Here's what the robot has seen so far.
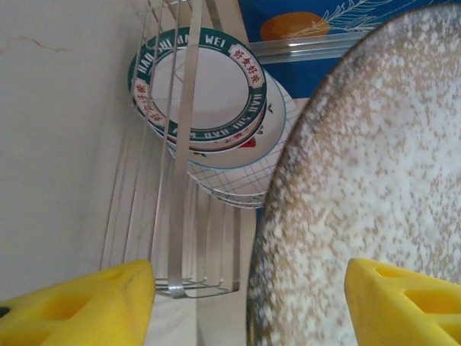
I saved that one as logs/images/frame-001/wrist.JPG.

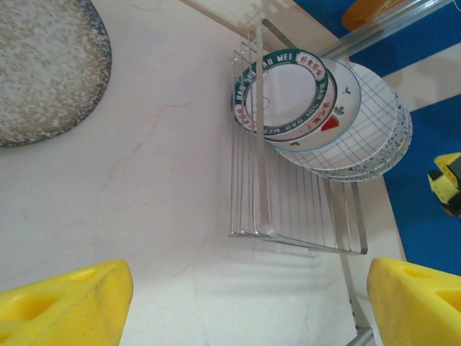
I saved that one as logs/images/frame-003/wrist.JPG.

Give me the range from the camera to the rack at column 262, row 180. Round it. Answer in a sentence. It's about 44 cm away.
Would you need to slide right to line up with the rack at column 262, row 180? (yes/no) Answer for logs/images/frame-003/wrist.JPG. yes
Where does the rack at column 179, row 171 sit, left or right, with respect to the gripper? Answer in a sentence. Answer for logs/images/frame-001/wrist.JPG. Pretty sure it's left.
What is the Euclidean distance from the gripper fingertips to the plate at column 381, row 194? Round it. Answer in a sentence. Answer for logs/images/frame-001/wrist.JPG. The fingertips are 7 cm from the plate at column 381, row 194.
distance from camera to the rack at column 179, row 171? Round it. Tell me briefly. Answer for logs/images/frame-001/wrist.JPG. Close to 29 cm.
